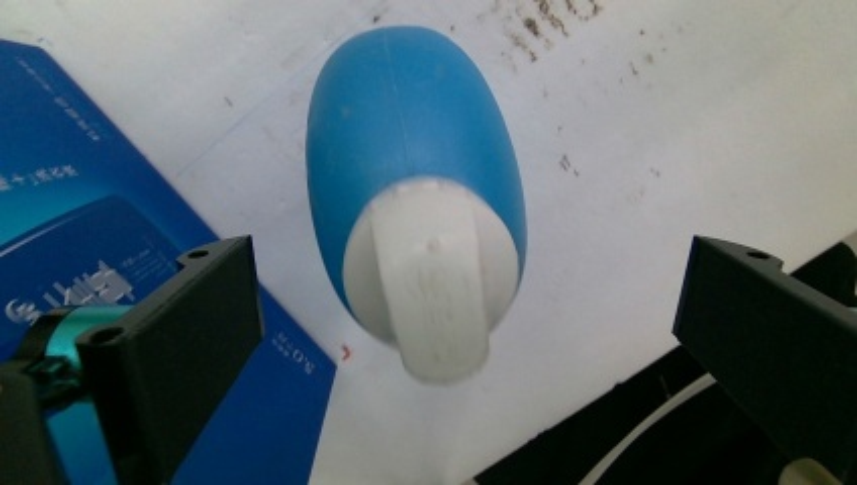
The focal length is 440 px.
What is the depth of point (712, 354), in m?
0.09
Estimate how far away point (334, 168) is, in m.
0.09
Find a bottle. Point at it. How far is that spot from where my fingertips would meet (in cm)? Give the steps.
Where the fingertips would meet: pixel (466, 271), depth ≈ 11.4 cm
Bottle: pixel (415, 203), depth ≈ 7.8 cm
Ahead = object depth - fingertip depth = 7.8 - 11.4 = -3.6 cm
Right of the fingertips ≈ -1.2 cm
Down from the fingertips ≈ -1.4 cm
Straight-line distance = √(ahead² + right² + down²) = √((-3.6)² + (-1.2)² + (-1.4)²) = 4.0 cm
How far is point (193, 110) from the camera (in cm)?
24.6
